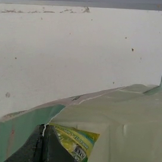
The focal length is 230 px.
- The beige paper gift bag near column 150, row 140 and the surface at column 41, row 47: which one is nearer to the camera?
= beige paper gift bag near column 150, row 140
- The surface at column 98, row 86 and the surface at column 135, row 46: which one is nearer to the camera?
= surface at column 98, row 86
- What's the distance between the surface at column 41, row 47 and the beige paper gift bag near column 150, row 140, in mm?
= 233
